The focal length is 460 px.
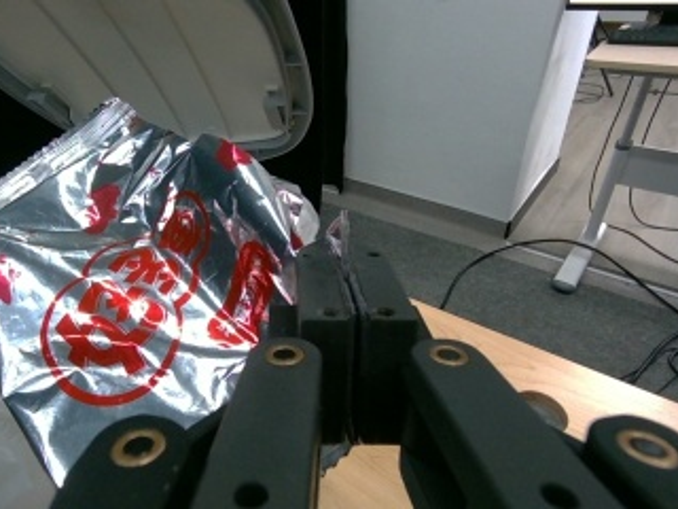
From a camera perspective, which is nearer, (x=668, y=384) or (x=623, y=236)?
(x=668, y=384)

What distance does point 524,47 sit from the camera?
148.8 centimetres

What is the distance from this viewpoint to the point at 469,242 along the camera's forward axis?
1822 mm

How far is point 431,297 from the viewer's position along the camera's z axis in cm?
156.1

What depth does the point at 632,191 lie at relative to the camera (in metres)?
2.123

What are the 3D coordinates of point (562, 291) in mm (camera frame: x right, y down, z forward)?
(729, 122, 1579)

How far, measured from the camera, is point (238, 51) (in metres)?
0.221

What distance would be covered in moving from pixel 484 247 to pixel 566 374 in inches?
53.61

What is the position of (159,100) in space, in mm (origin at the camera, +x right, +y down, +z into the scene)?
(-109, -94, 271)

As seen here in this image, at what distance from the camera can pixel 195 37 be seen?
0.216 meters

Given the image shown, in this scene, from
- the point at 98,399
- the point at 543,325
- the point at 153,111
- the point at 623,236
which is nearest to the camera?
the point at 98,399

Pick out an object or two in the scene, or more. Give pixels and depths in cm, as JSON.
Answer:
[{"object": "lid", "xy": [155, 64], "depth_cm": 24.1}]

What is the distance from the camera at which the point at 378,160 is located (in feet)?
6.476

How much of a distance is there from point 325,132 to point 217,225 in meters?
1.841

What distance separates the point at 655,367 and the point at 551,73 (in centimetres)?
95.9

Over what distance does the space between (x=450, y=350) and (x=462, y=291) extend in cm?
156.3

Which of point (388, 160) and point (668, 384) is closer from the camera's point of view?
point (668, 384)

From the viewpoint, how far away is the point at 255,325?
0.114 m
